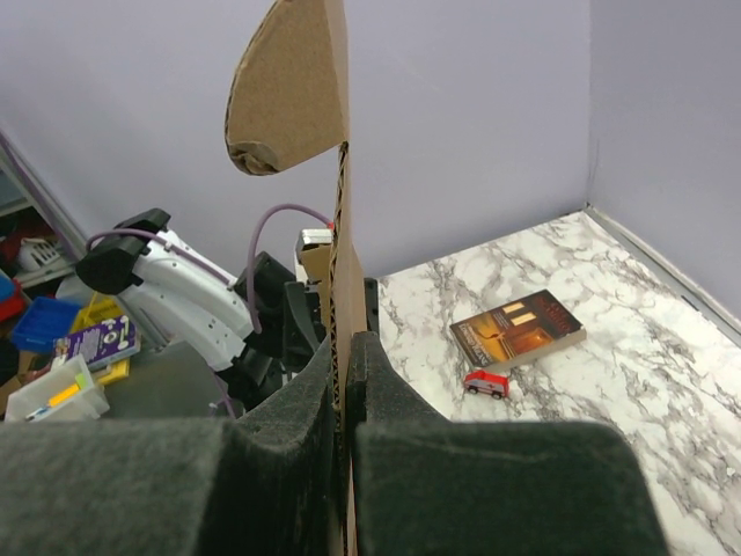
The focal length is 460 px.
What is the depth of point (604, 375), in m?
0.705
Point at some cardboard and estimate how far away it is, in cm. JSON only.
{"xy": [290, 103], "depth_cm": 12.2}
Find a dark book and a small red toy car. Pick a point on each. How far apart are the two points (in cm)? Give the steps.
Dark book: pixel (507, 336), depth ≈ 78.9 cm
Small red toy car: pixel (479, 381), depth ≈ 72.0 cm
Difference across the image ≈ 9.0 cm
Depth difference = 78.9 − 72.0 = 6.9 cm
Total distance = √(difference across the image² + depth difference²) = √(9.0² + 6.9²) = 11.3 cm
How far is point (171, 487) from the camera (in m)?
0.031
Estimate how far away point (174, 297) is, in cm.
61.7
